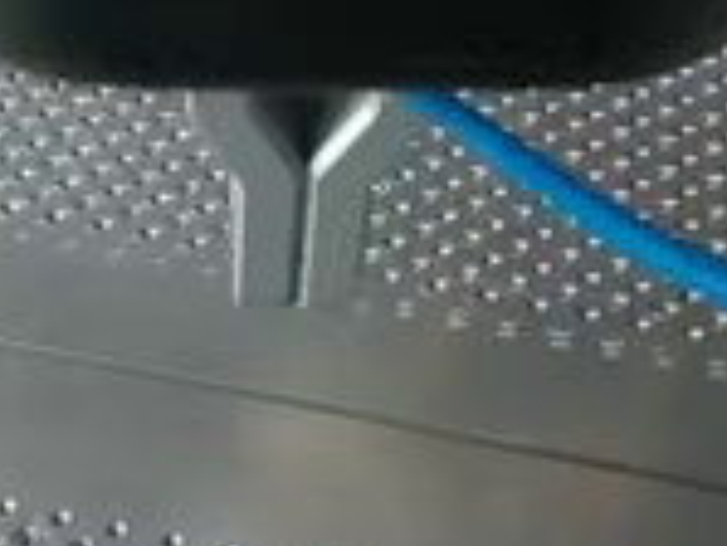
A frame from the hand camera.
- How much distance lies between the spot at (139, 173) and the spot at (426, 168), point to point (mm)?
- Roughly 126 millimeters in a straight line.
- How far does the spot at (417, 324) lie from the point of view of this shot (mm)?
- It's about 594 millimeters away.
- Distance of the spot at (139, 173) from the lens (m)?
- Looks like 0.629 meters.
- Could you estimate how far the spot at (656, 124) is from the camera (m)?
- 0.689 meters, roughly.
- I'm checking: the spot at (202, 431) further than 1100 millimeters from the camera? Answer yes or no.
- No.
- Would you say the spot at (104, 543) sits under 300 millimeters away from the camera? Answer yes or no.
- No.
